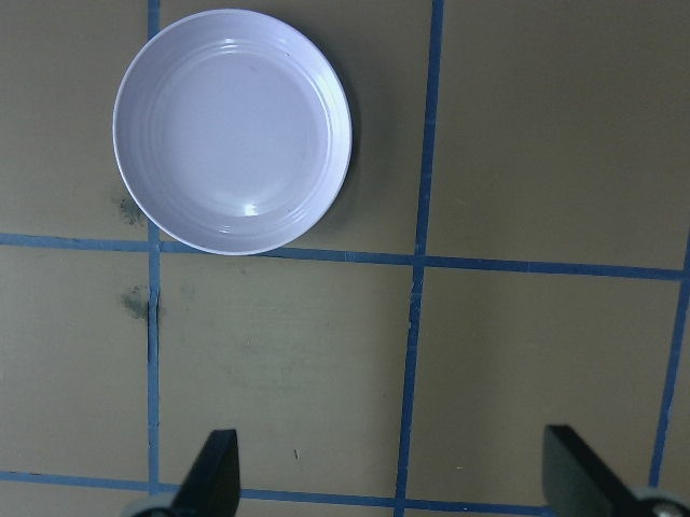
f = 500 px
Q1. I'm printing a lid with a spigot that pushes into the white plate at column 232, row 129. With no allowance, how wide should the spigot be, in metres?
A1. 0.188

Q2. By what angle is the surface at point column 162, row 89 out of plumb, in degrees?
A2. 62

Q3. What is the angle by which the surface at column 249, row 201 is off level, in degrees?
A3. 2

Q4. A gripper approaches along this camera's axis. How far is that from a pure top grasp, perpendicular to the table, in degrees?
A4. 9

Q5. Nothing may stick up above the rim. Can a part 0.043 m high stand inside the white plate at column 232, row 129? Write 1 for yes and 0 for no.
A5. 0

